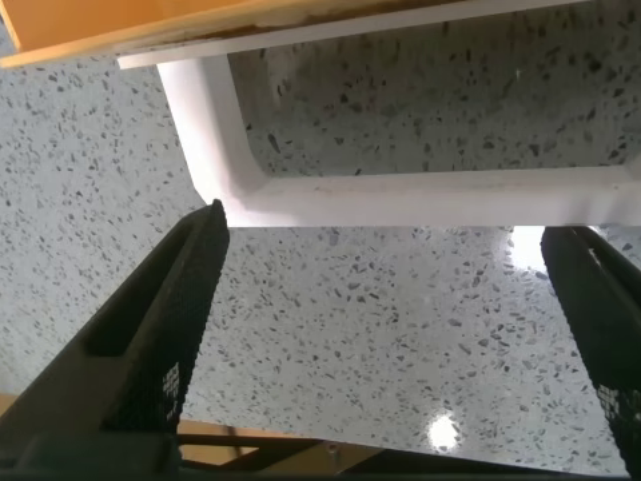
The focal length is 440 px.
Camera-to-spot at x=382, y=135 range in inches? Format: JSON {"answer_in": 5.9}
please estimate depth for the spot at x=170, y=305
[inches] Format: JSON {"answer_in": 3.5}
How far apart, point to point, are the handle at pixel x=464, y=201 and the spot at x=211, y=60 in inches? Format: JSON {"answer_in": 3.5}
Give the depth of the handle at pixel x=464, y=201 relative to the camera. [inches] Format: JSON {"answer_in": 4.9}
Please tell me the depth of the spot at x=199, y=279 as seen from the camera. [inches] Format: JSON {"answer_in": 4.1}
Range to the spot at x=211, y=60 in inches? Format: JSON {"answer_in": 5.5}
